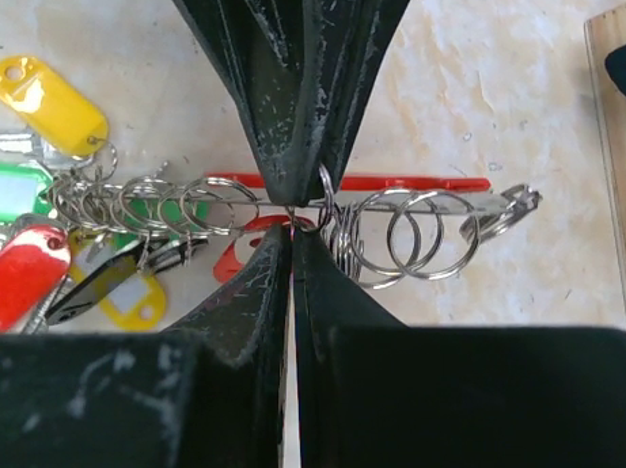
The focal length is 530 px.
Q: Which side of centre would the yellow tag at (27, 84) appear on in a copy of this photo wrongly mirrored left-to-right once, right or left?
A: right
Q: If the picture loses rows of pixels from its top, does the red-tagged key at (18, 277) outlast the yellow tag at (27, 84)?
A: yes
